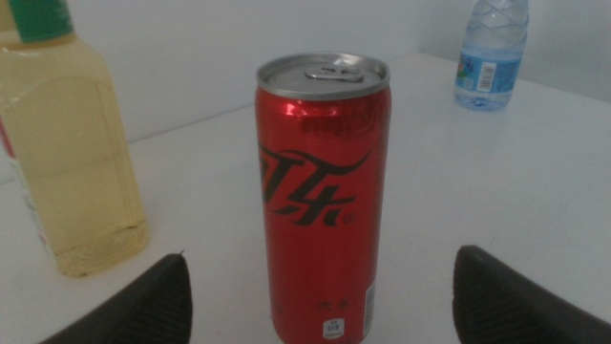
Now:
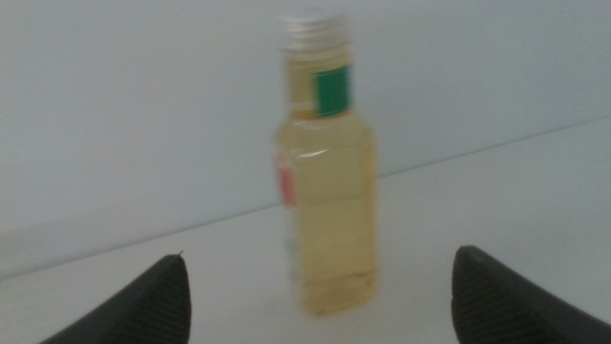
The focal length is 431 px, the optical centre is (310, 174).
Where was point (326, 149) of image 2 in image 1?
[40, 82]
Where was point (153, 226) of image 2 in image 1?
out of view
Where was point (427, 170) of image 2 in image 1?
[211, 121]
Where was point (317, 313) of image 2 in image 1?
[79, 278]
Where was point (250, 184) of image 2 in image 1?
out of view
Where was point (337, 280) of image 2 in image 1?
[93, 236]
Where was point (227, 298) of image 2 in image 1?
out of view
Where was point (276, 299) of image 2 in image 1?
[31, 274]
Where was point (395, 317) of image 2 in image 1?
hidden
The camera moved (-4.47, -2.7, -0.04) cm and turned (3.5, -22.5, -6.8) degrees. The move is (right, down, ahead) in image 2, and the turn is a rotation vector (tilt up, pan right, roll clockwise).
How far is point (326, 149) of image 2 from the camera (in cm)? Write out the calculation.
Same point in image 1: (40, 82)
Lens distortion: small
Corrected for the turn = (40, 82) rotated by (-3.5, 22.5, 6.8) degrees = (248, 103)
Parallax in x = 248 − 326 = -78 px
Pixels from centre = 248 − 310 = -62 px
Depth = (focal length × move right − pixels from centre × move ahead) / parallax = (431 × (-4.47) − (-62) × (-0.04)) / (-78) = (-1926.57 − 2.48) / (-78) = -1929.05 / (-78) = 24.7 cm
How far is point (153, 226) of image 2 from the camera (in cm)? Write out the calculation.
Same point in image 1: out of view, so can't triangulate
Estimated depth ≈ 43.7 cm
